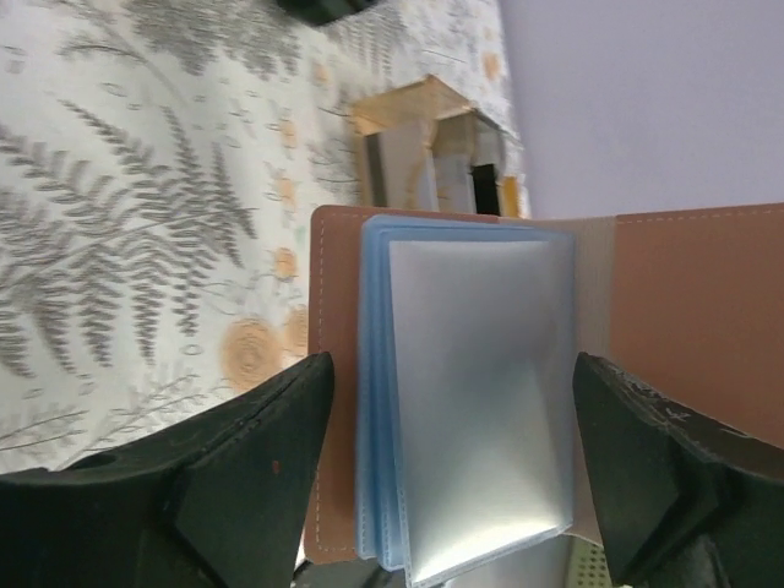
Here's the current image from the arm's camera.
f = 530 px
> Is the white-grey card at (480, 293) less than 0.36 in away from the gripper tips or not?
no
